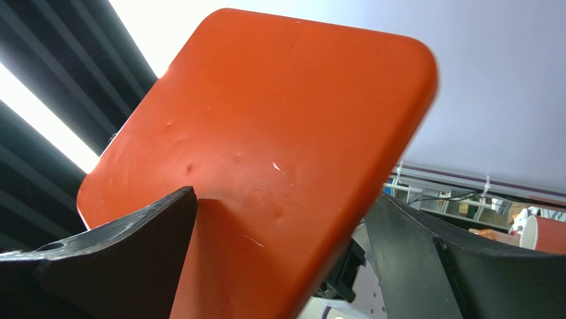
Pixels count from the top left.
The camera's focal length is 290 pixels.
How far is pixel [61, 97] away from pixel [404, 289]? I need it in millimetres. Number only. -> 1807
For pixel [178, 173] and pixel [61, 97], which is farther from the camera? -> pixel [61, 97]
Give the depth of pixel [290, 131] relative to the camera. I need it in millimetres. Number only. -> 145
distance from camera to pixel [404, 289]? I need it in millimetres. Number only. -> 97
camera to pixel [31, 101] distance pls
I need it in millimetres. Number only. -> 1325
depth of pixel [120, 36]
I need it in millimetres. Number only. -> 1624
